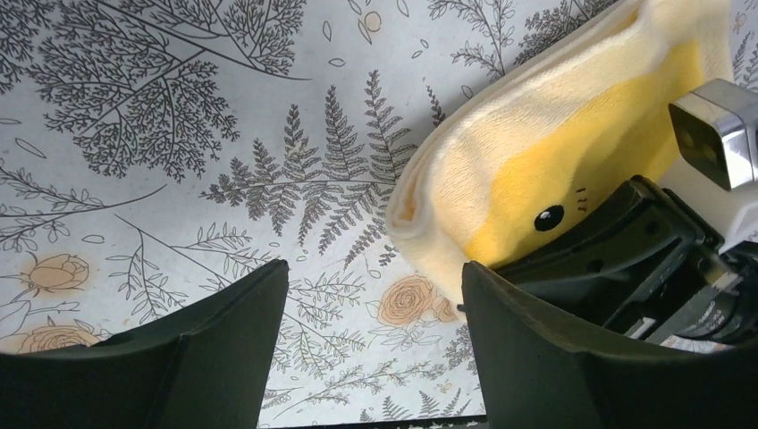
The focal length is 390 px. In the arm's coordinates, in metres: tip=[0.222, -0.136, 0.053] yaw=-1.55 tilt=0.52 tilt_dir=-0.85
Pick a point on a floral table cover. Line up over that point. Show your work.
Floral table cover: at (216, 122)
Going straight down, the gripper lands at: (334, 209)
Error right in the picture ≈ -0.044 m
Error up in the picture ≈ 0.049 m
Picture right, in the arm's axes = (cos(yaw), sin(yaw)) = (cos(-1.55), sin(-1.55)) = (0.021, -1.000)
Picture up, in the arm's axes = (-sin(yaw), cos(yaw)) = (1.000, 0.021)
Move = error right × picture right + error up × picture up = -0.044 × (0.021, -1.000) + 0.049 × (1.000, 0.021) = (0.048, 0.045) m
Target = tip + move = (0.222, -0.136) + (0.048, 0.045) = (0.270, -0.091) m
Distance to move = √(0.048² + 0.045²) = 0.066 m
Lined up to begin with (within 0.02 m)? 0.066 ≥ 0.02, so no
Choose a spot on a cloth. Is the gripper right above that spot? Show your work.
Cloth: at (525, 160)
Going straight down, the gripper lands at: (334, 209)
Error right in the picture ≈ 0.101 m
Error up in the picture ≈ 0.016 m
Picture right, in the arm's axes = (cos(yaw), sin(yaw)) = (cos(-1.55), sin(-1.55)) = (0.021, -1.000)
Picture up, in the arm's axes = (-sin(yaw), cos(yaw)) = (1.000, 0.021)
Move = error right × picture right + error up × picture up = 0.101 × (0.021, -1.000) + 0.016 × (1.000, 0.021) = (0.018, -0.101) m
Target = tip + move = (0.222, -0.136) + (0.018, -0.101) = (0.240, -0.237) m
Distance to move = √(0.018² + (-0.101)²) = 0.103 m
Lined up (within 0.02 m)? 0.103 ≥ 0.02, so no
